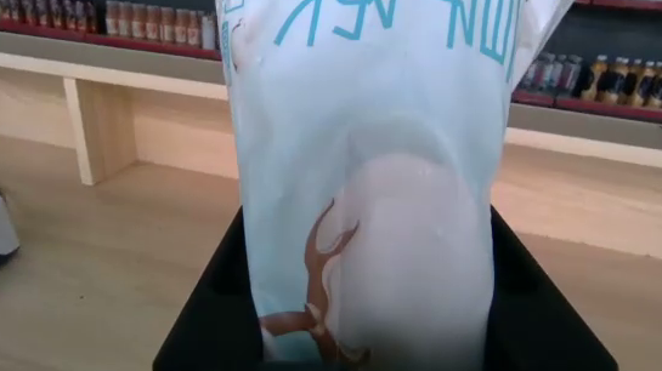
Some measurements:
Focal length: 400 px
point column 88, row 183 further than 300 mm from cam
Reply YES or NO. YES
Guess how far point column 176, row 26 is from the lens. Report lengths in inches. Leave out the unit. 75.2
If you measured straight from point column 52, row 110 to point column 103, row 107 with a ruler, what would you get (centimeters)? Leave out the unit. 12.9
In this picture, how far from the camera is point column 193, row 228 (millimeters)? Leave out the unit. 455
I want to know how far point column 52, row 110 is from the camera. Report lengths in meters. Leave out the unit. 0.601
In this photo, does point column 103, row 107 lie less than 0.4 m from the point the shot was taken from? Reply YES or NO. NO
